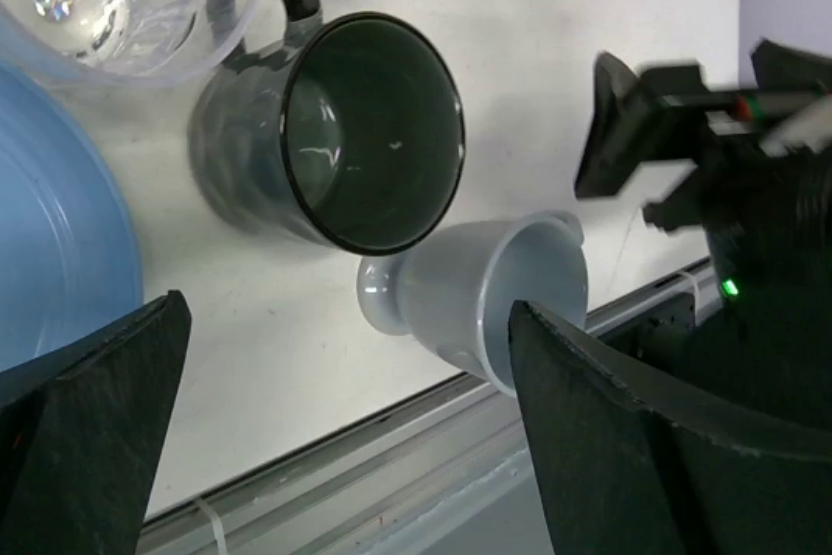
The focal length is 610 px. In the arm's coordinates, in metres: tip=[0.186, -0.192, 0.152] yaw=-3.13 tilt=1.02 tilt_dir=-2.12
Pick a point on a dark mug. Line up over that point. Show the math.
Dark mug: pixel (327, 132)
Spot straight below the gripper: (135, 257)
Error right in the image ≈ 0.093 m
Error up in the image ≈ 0.058 m
Image right, in the arm's axes = (cos(yaw), sin(yaw)) = (cos(-3.13), sin(-3.13)) = (-1.000, -0.012)
Image up, in the arm's axes = (-sin(yaw), cos(yaw)) = (0.012, -1.000)
Move = error right × image right + error up × image up = 0.093 × (-1.000, -0.012) + 0.058 × (0.012, -1.000) = (-0.092, -0.059) m
New position = tip + move = (0.186, -0.192) + (-0.092, -0.059) = (0.094, -0.251) m
Length of the move = √((-0.092)² + (-0.059)²) = 0.109 m
Already lined up (within 0.02 m)? 0.109 ≥ 0.02, so no
